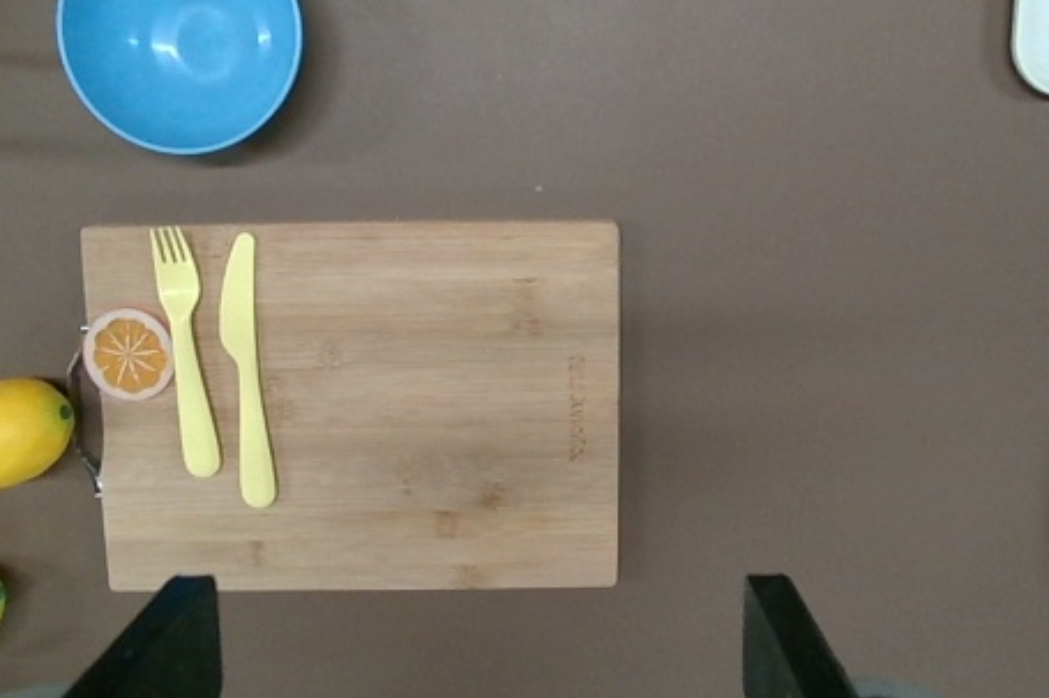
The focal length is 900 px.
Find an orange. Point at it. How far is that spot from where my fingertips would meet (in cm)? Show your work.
Where the fingertips would meet: pixel (483, 596), depth ≈ 16.4 cm
Orange: pixel (125, 351), depth ≈ 55.2 cm
Forward = object depth − fingertip depth = 55.2 − 16.4 = 38.8 cm
Right of the fingertips ≈ -24.7 cm
Down from the fingertips ≈ -0.5 cm
Distance = √(forward² + right² + down²) = √(38.8² + (-24.7)² + (-0.5)²) = 46.0 cm
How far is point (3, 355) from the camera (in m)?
0.567
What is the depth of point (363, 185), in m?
0.556
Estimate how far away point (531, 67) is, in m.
0.548
